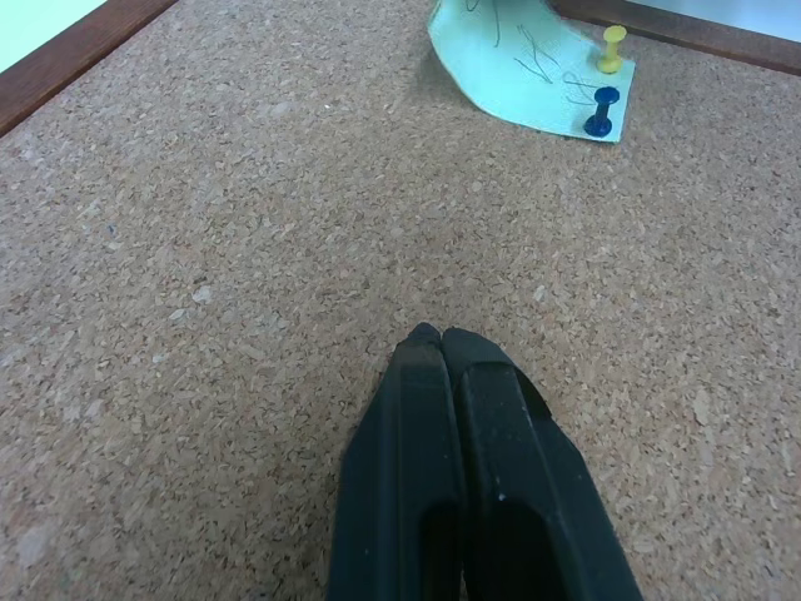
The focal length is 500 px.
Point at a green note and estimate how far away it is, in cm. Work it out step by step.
Position in the image: (525, 70)
Endpoints: (431, 43), (631, 83)
Size in pixels = √((631 − 431)² + (83 − 43)²) = 204 px
Actual size ≈ 6.8 cm
Depth = focal length × actual size ÷ size in pixels = 500 × 6.8 ÷ 204 = 16.7 cm
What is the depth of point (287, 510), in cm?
8.7
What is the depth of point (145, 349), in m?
0.102
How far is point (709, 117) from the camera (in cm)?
15.6
